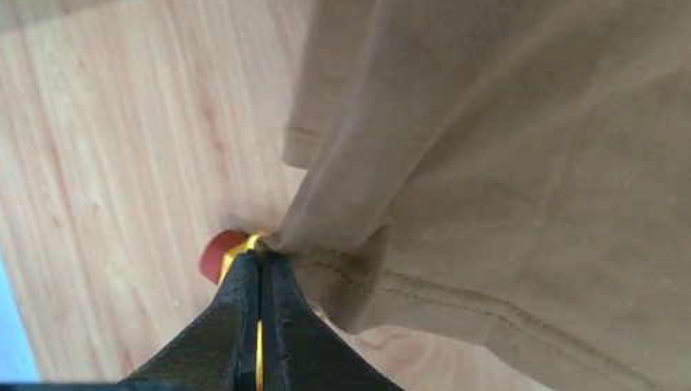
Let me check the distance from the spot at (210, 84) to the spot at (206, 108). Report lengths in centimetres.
1.3 centimeters
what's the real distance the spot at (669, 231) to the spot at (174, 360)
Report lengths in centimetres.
16.9 centimeters
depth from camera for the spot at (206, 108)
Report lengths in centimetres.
28.3 centimeters
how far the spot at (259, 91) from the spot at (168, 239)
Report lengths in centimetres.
11.7 centimeters
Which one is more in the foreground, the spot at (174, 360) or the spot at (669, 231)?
the spot at (174, 360)
